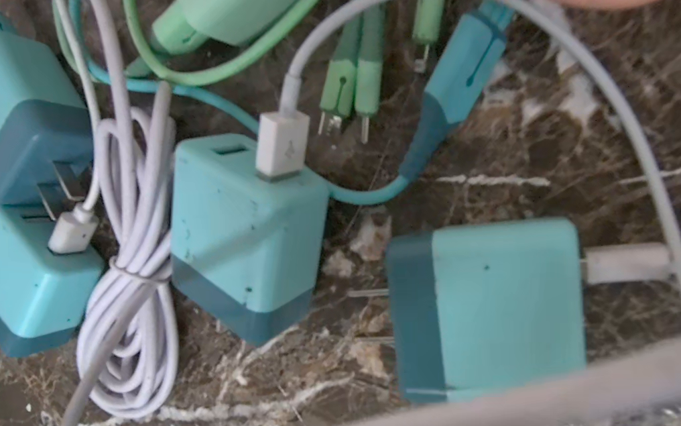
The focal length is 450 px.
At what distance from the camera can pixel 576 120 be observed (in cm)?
11.4

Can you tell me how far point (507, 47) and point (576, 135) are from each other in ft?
0.093

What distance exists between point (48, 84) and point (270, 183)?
0.115 metres

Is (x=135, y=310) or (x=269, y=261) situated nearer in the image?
(x=269, y=261)

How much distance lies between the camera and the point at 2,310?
0.184 m

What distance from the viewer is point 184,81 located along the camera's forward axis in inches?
5.81

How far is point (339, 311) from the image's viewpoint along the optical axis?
5.78 inches

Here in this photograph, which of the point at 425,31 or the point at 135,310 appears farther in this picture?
the point at 135,310

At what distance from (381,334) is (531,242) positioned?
0.061 meters

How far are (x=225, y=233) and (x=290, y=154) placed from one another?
0.087 feet

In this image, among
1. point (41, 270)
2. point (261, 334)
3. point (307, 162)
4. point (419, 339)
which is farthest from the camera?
point (41, 270)

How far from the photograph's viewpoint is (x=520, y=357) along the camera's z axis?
0.319 feet

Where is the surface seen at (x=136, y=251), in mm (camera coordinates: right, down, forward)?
(-67, 13, 155)

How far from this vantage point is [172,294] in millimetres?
181

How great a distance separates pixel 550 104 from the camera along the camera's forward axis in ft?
0.384

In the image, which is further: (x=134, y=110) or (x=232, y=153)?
(x=134, y=110)

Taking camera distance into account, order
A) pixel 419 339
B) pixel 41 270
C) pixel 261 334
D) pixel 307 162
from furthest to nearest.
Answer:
pixel 41 270 → pixel 307 162 → pixel 261 334 → pixel 419 339

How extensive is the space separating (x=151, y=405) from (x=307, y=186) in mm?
113

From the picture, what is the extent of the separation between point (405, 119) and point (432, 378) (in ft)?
0.226

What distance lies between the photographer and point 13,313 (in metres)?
0.182

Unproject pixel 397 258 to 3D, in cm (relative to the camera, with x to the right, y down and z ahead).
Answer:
(1.4, 1.1, 11.0)

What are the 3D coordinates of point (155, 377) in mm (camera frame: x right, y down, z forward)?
(-70, 59, 171)

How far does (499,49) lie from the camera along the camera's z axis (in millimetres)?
117
